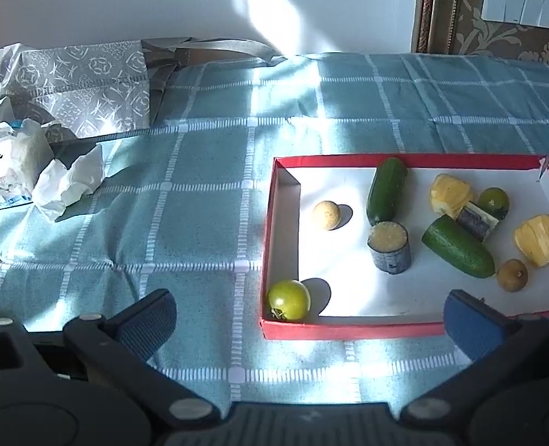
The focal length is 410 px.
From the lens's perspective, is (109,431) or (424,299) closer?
(109,431)

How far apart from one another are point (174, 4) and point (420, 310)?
2.232 ft

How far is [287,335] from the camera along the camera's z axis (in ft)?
1.003

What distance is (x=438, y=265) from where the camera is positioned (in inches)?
13.60

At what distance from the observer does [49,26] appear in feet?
2.230

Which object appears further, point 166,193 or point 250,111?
point 250,111

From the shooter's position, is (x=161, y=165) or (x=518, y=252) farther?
(x=161, y=165)

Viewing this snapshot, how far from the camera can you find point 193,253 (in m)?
0.379

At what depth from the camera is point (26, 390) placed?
0.063m

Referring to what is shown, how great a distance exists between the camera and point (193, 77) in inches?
23.49

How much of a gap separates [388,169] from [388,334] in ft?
0.553

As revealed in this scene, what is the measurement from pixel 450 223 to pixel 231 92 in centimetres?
35.9

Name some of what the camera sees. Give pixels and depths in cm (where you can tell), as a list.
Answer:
- red-walled tray (432,329)
- green tomato (289,299): 30.4 cm
- grey patterned bag (84,88): 47.4 cm

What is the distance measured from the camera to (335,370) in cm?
29.7

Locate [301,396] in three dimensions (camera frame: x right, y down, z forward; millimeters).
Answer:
(18, 131, 286)

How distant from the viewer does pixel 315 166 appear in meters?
0.417

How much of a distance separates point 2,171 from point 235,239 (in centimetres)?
28.7

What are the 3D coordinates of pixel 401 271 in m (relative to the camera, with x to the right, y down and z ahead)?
(0.111, 0.044, 0.344)
